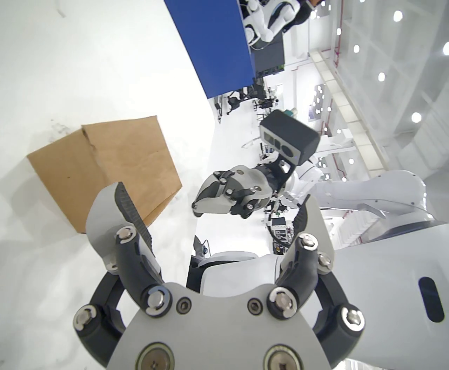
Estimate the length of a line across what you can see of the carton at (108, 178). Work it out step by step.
Physical size: about 11.0 cm
Opposite edges: (53, 199), (170, 155)
Size in the image = sqrt((170 - 53)^2 + (199 - 155)^2) = 125 px
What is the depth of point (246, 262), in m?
0.435
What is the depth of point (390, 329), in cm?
24.6
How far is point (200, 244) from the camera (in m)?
1.041
